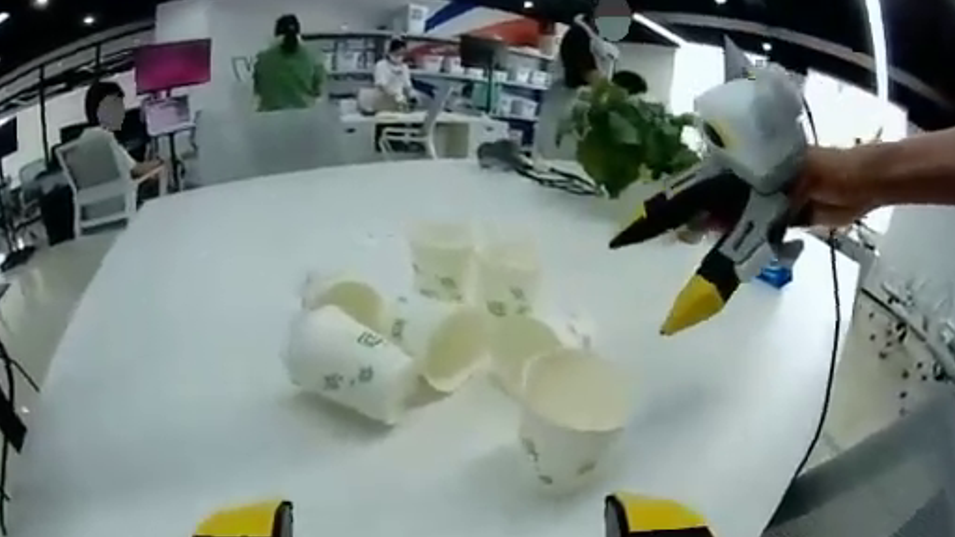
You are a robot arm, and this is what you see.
Rotate the picture so its left edge becomes the top. Is the paper cup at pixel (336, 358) now above or below the leafy plant? Answer: above
To reach the leafy plant from the image centre, should the gripper move away from or towards the image's left edge? Answer: away from
To make 'the leafy plant is ___ the camera than the paper cup' true, which would you put in the blank, closer to or farther from? Answer: farther from
Suppose the paper cup and the leafy plant were shifted, keeping their distances from the camera, so it looked straight through both. Which would be in front, the paper cup or the leafy plant? Answer: the paper cup
If the photo is trimmed a little at a time from the bottom, which of the paper cup or the leafy plant gets cut off first? Answer: the paper cup
